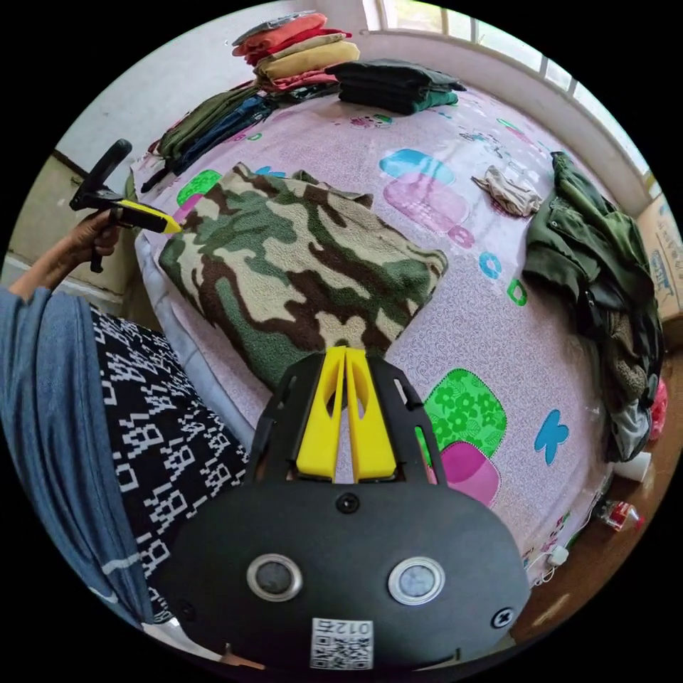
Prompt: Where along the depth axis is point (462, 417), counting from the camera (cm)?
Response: About 25.1cm.

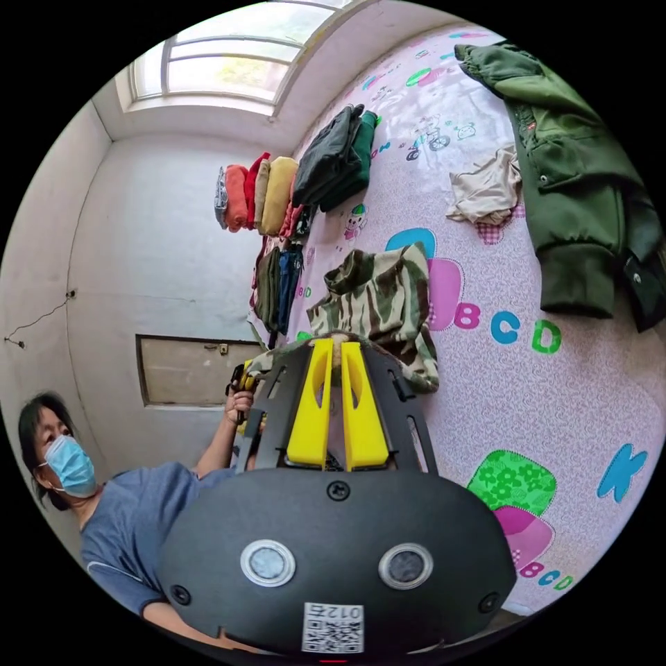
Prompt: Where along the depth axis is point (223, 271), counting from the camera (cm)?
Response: About 209.1cm.

